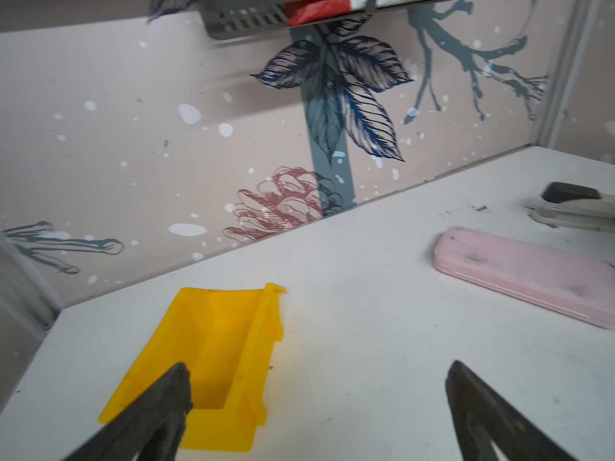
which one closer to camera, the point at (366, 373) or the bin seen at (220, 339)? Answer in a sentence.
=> Looking at the point at (366, 373) and the bin seen at (220, 339), what sits nearer the lens is the point at (366, 373).
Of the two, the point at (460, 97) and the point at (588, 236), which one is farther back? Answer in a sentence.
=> Measured from the camera, the farther of the point at (460, 97) and the point at (588, 236) is the point at (460, 97).
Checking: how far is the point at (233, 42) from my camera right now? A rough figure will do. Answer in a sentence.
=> Relative to the camera, the point at (233, 42) sits at a depth of 42 centimetres.
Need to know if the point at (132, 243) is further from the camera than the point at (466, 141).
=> Nope
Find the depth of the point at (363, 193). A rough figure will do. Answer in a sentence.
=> The camera sees the point at (363, 193) at a depth of 62 centimetres.
